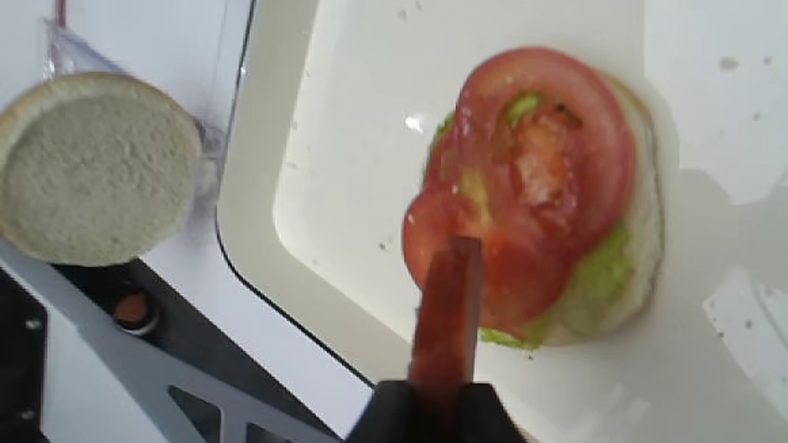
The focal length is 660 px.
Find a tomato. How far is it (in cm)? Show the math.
Position in the image: (532, 170)
Opposite edges: (435, 145), (606, 232)
Apparent span = sqrt((606 - 435)^2 + (232 - 145)^2) = 192 px
Physical span: about 6.2 cm
Depth = focal length * physical span / apparent span = 660 * 6.2 / 192 = 21.3 cm
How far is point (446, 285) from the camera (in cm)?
12.6
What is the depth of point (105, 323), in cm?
40.0
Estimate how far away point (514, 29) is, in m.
0.22
